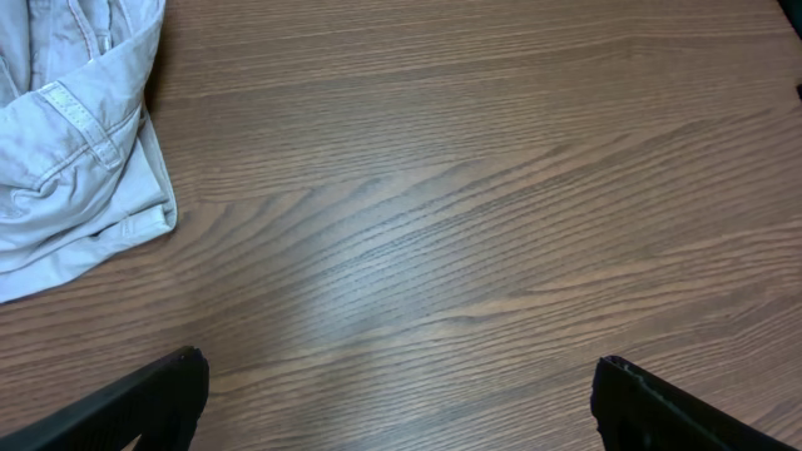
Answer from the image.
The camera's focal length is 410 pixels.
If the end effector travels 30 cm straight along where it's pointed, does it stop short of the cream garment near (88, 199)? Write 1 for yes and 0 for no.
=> 0
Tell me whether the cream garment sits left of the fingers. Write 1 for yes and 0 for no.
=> 1
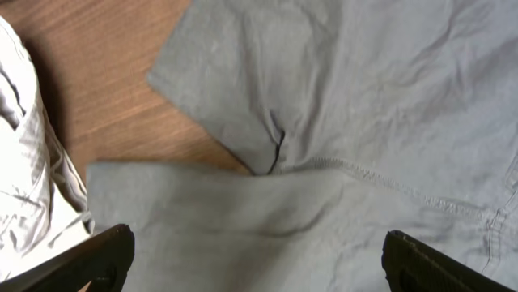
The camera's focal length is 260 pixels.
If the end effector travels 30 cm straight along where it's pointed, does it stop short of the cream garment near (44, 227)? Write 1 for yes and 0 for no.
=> 0
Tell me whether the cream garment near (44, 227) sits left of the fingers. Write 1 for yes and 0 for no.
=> 1
